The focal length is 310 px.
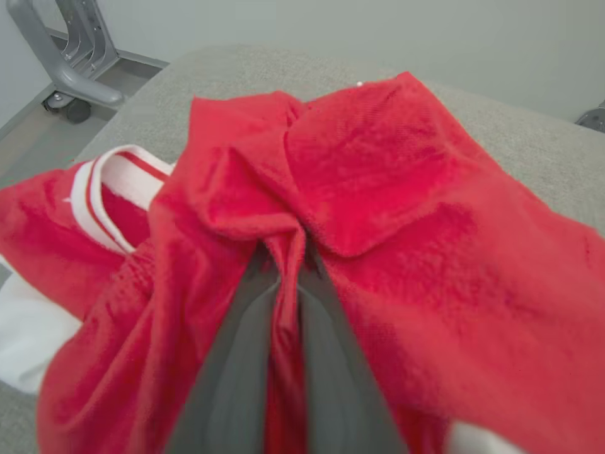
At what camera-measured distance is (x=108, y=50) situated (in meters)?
0.583

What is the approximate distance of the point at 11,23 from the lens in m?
0.419

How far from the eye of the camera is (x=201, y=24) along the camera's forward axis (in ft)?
1.670

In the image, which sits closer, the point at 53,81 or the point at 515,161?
the point at 515,161

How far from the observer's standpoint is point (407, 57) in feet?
1.611

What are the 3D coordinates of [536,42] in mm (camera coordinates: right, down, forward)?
(335, -264, 439)

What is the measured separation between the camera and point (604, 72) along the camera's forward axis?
453mm

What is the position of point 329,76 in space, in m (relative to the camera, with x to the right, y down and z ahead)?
(0.022, -0.122, 0.246)

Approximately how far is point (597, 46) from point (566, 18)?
6.9 cm

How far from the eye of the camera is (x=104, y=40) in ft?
1.839

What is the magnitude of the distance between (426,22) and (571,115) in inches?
11.50

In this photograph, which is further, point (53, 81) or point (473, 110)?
point (53, 81)

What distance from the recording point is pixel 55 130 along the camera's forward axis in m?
0.602

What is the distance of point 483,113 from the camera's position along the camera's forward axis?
22.6cm

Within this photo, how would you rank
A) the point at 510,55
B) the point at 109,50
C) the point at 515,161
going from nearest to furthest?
the point at 515,161
the point at 510,55
the point at 109,50

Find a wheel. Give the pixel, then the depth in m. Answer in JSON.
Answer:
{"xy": [77, 111], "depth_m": 0.608}

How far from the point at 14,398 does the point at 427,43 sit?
1.937 feet

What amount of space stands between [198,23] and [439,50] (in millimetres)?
405
